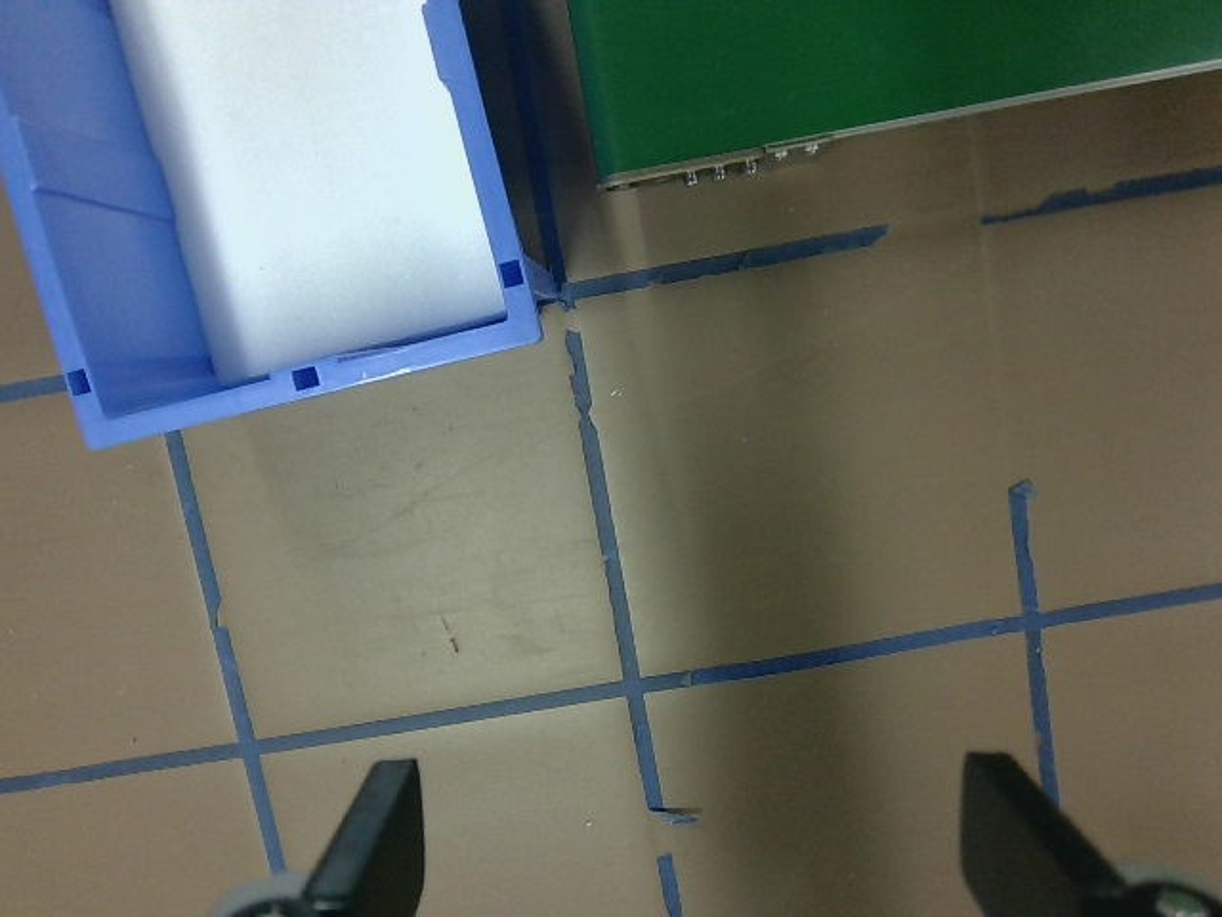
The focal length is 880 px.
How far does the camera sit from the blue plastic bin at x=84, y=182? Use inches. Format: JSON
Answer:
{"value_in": 16.5}
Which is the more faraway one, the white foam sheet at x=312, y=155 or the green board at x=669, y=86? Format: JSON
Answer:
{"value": "white foam sheet"}
